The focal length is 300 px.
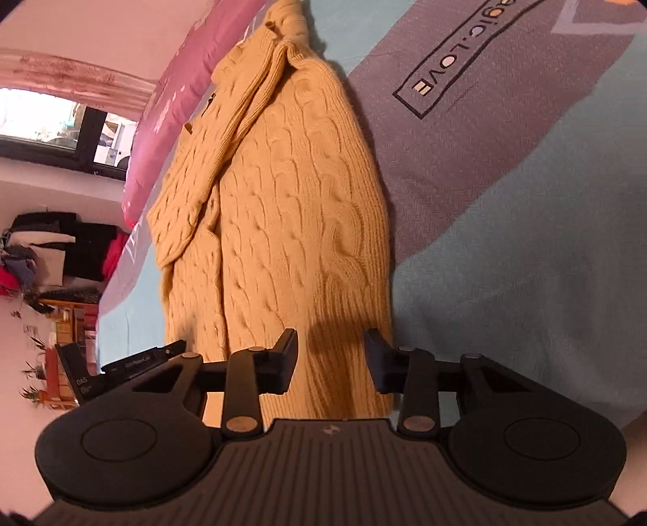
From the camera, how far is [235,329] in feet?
0.875

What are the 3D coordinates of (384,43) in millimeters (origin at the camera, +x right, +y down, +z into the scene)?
(43, -176, 192)

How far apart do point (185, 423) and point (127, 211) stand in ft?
4.786

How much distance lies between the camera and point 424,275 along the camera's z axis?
150 mm

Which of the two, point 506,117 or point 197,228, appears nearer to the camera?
point 506,117

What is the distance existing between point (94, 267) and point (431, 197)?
2.658 m

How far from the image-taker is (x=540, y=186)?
0.360 ft

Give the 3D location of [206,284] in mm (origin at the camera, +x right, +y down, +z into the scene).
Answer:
(-151, 24, 346)

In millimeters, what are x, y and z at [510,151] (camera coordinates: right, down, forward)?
(87, -55, 122)

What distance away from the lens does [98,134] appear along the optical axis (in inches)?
59.09

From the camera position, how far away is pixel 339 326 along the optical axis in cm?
17.3

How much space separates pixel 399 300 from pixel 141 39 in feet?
5.932

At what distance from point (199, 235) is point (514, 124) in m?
0.417

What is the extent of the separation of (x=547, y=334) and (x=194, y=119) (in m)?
0.632

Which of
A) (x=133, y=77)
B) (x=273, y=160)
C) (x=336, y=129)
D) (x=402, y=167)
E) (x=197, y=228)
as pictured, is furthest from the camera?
(x=133, y=77)

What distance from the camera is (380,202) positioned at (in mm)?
169

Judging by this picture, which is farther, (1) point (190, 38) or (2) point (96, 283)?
(2) point (96, 283)

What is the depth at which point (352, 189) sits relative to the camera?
0.603 feet

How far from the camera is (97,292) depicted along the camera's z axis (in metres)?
1.699

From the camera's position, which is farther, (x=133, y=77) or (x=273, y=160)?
(x=133, y=77)

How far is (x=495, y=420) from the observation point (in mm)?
53

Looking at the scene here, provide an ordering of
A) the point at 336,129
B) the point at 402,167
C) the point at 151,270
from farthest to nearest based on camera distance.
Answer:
1. the point at 151,270
2. the point at 336,129
3. the point at 402,167

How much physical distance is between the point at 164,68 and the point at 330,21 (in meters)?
1.610
